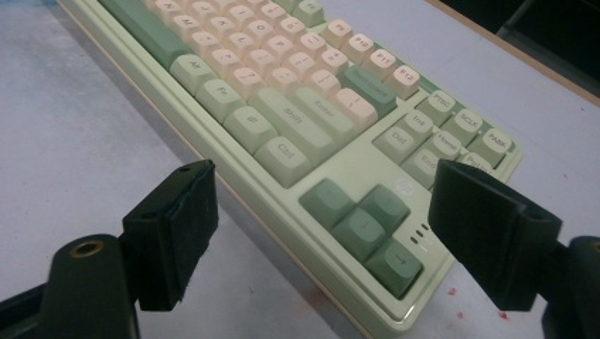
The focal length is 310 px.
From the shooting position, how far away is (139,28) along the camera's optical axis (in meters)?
0.17

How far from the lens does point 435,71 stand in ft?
0.94

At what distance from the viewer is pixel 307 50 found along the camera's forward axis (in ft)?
0.63

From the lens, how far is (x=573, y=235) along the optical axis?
0.20 meters

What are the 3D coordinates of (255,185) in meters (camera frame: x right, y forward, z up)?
(-0.020, 0.137, -0.007)

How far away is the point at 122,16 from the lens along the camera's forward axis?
0.18 meters

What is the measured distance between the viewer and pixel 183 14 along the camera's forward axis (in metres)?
0.19

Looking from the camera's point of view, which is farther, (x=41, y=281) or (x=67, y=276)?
(x=41, y=281)

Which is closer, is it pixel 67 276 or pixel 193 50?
pixel 67 276

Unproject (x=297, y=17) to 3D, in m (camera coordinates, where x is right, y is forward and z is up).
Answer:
(-0.001, 0.217, 0.108)

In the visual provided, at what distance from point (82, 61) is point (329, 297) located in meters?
0.19

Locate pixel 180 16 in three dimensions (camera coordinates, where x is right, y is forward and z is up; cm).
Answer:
(-7.1, 18.3, 9.2)

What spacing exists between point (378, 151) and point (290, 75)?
6.5cm

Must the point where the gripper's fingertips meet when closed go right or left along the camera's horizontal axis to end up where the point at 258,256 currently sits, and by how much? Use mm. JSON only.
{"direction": "left", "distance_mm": 27}

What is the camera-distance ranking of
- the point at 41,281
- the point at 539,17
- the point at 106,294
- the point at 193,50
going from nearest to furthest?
1. the point at 106,294
2. the point at 41,281
3. the point at 193,50
4. the point at 539,17

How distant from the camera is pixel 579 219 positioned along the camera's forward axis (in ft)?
0.70

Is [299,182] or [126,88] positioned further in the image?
[126,88]

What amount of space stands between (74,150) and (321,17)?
0.18 metres

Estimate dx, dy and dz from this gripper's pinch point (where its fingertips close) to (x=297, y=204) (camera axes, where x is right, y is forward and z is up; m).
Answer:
(-0.009, 0.023, -0.009)

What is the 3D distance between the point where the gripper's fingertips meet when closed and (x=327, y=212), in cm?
2.1

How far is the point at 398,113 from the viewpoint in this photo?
18.3 centimetres

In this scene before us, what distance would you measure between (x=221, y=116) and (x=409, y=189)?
0.327 ft

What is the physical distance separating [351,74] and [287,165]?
0.266 ft

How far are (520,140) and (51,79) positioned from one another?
33.2 cm

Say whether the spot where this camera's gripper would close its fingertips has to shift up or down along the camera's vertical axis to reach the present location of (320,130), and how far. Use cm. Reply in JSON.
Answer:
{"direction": "up", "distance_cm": 2.6}

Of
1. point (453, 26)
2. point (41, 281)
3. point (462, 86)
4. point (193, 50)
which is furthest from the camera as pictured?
point (453, 26)

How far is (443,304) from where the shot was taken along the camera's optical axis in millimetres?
147
